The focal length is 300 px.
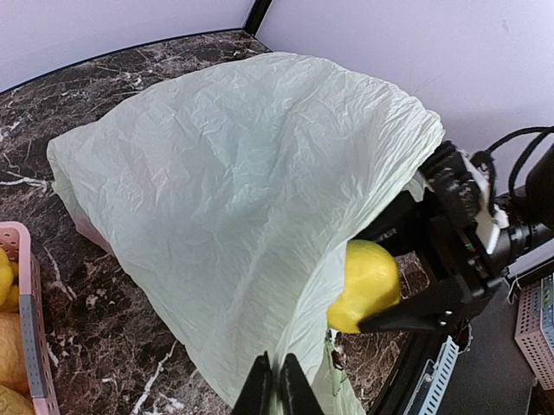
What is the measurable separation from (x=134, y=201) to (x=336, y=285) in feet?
0.476

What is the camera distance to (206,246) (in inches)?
7.25

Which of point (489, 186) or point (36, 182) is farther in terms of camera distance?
point (36, 182)

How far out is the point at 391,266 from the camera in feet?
0.643

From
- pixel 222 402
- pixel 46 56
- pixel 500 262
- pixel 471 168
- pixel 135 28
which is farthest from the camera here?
pixel 135 28

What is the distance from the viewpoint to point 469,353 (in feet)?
1.389

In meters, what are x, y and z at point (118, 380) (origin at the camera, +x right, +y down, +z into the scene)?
(-0.147, 0.168, 0.230)

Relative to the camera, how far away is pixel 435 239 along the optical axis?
198 millimetres

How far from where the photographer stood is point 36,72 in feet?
1.202

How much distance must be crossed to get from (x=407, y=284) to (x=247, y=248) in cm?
37.9

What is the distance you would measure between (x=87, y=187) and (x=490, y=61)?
68.8cm

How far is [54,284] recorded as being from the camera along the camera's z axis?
0.811ft

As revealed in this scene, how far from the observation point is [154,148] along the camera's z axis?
0.196 metres

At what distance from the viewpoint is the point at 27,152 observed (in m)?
0.297

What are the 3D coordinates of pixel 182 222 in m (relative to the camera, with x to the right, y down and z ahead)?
(-0.057, 0.009, 0.188)

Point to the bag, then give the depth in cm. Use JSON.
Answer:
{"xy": [242, 172], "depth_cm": 18.8}

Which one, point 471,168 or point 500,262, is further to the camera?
point 500,262

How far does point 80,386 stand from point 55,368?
3.0 cm
